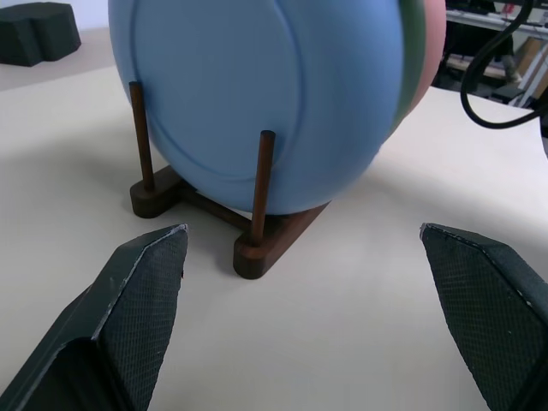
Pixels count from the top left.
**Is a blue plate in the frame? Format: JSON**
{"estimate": true}

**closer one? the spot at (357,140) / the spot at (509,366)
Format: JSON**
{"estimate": "spot at (509,366)"}

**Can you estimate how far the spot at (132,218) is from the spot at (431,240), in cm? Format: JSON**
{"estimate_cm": 20.6}

